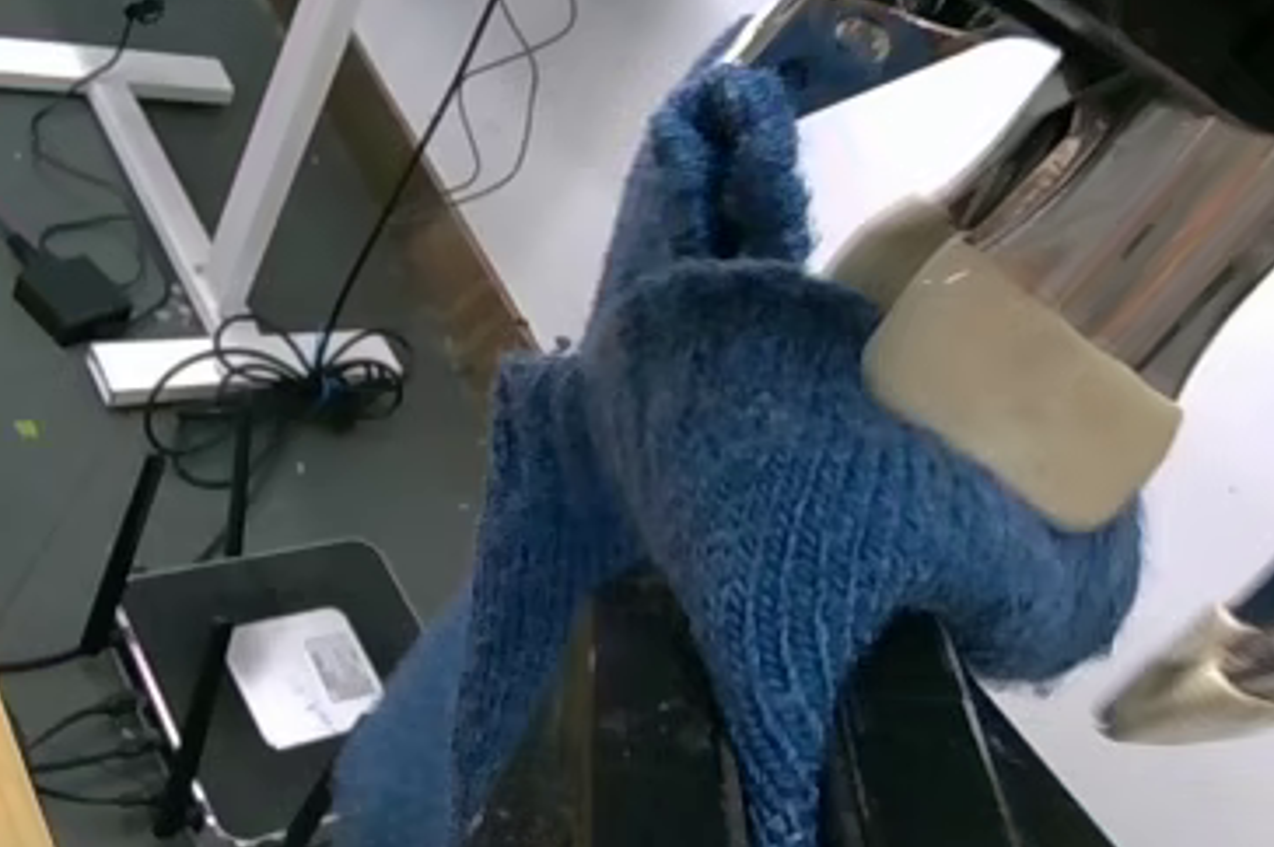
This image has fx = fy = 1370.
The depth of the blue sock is 80 millimeters.
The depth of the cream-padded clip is 85 millimeters.
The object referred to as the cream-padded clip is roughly 20 millimeters long.
